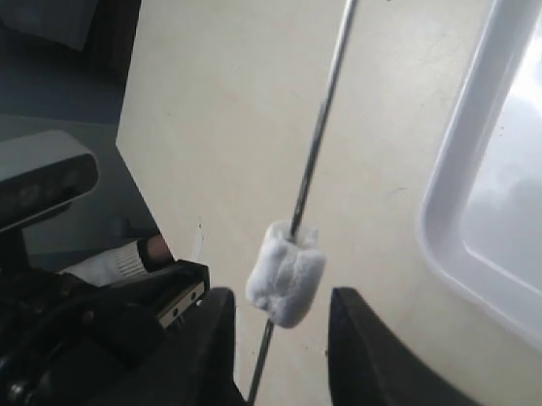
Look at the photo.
Taken left-right from the claw, the tray at [507, 223] is located 0.098 m right.
Counting only the direction the gripper points, the tray at [507, 223] is ahead of the jaw tips by 0.088 m.
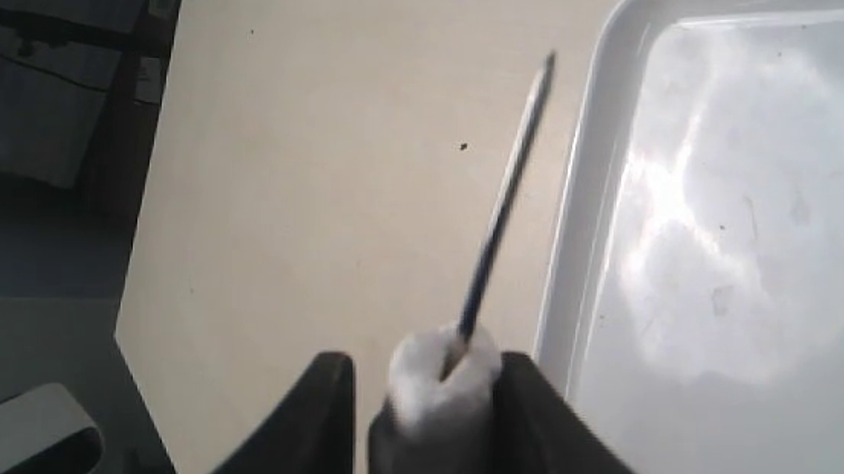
Taken left-right from the claw, the tray at [727, 328] is located 0.089 m right.
Counting only the direction the gripper points, the tray at [727, 328] is ahead of the jaw tips by 0.090 m.
